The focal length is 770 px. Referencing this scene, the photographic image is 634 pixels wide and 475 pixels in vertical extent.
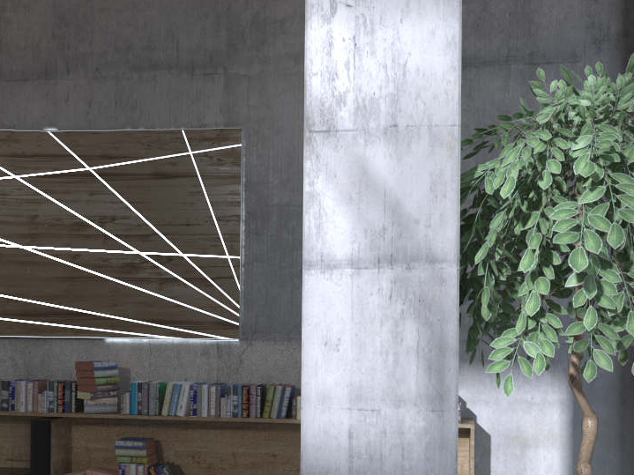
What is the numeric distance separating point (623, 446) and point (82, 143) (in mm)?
4377

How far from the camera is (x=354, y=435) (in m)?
1.96

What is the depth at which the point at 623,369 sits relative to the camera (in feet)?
16.6

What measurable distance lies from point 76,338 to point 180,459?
118 centimetres

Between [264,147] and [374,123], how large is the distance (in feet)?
12.0

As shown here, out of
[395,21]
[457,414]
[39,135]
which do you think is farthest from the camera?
[39,135]

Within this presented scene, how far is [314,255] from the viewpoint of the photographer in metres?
2.03

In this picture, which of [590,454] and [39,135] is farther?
[39,135]

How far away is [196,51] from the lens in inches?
228

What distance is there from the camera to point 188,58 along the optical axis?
579cm

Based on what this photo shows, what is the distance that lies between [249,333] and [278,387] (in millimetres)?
520

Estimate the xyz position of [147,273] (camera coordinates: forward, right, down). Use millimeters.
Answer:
(5633, -1223, 266)

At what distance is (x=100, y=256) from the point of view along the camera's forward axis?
18.7 ft

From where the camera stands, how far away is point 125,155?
227 inches

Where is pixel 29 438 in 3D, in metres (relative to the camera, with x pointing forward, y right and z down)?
(5.68, -2.13, 1.49)

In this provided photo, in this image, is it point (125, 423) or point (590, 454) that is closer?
point (590, 454)

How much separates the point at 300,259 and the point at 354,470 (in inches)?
141

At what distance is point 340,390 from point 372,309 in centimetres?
23

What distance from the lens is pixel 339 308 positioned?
6.56 feet

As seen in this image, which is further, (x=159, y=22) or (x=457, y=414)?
(x=159, y=22)

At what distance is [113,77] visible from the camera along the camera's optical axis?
5.87 meters

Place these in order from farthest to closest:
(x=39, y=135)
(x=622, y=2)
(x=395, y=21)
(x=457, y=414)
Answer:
(x=39, y=135) > (x=622, y=2) > (x=395, y=21) > (x=457, y=414)

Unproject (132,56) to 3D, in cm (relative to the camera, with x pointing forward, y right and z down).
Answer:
(587, -135, -131)
